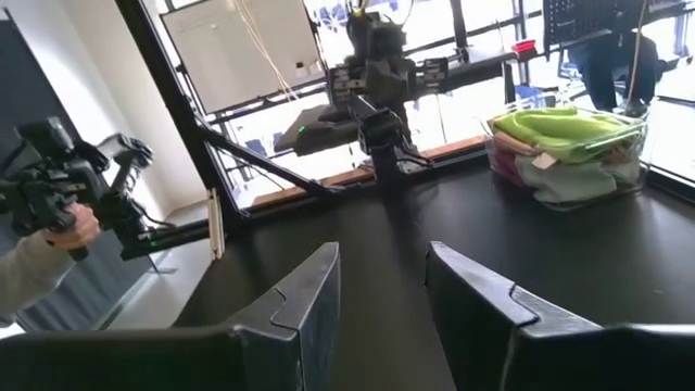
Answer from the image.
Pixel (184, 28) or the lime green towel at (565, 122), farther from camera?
pixel (184, 28)
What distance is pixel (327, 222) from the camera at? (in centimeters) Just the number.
69
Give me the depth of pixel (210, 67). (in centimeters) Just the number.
297
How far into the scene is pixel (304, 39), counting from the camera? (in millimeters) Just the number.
2855
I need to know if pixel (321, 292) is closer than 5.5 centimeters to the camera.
Nope
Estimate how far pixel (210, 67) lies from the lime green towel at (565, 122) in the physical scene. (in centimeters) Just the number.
303
